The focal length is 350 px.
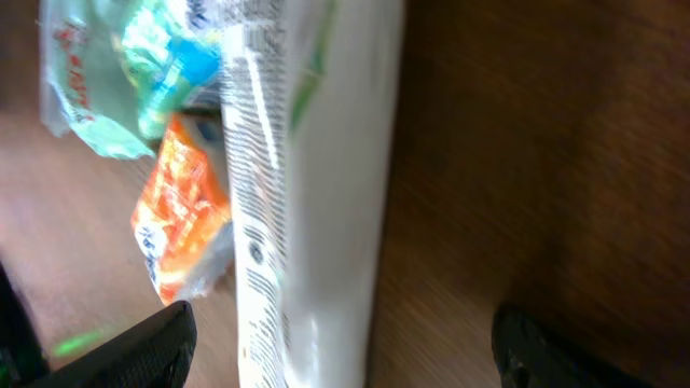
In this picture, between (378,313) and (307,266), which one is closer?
(307,266)

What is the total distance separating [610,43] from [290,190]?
7.9 cm

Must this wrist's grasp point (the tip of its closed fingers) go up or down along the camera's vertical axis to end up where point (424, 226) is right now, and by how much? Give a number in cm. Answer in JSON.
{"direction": "up", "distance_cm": 2.4}

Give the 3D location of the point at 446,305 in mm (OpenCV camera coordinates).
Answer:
(32, 34, 105)

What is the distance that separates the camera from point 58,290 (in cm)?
33.4

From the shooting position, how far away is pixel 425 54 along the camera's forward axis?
0.103 meters

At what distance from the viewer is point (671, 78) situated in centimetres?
7.2

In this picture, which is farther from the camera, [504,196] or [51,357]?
[51,357]

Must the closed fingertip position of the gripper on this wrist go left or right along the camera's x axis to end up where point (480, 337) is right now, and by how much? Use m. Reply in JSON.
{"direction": "right", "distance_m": 0.040}

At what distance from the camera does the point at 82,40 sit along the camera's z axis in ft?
0.509

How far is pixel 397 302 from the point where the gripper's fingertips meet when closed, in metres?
0.028

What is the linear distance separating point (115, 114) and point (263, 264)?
0.385 ft

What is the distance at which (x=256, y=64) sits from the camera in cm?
7.5

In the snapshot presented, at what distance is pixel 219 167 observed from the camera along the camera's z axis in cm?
13.0

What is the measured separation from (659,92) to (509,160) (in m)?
0.032

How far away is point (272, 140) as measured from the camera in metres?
0.077

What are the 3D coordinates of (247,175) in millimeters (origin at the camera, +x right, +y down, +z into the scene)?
(-23, -4, 86)

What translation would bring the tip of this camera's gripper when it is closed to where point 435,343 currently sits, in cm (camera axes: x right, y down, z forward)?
(2.9, 1.2, 1.4)

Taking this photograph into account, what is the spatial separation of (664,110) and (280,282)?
93 millimetres

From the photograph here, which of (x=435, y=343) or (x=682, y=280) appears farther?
(x=435, y=343)

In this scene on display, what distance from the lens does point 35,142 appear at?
338 mm

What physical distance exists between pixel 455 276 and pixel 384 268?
0.024 metres

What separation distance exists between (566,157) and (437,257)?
0.143 feet

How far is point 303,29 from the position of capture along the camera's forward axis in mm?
70

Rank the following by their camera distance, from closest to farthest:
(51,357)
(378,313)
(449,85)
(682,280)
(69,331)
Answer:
1. (682,280)
2. (449,85)
3. (378,313)
4. (69,331)
5. (51,357)

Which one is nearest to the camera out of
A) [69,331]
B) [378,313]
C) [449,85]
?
[449,85]

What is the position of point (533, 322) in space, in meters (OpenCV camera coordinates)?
(0.043, 0.030, 0.079)
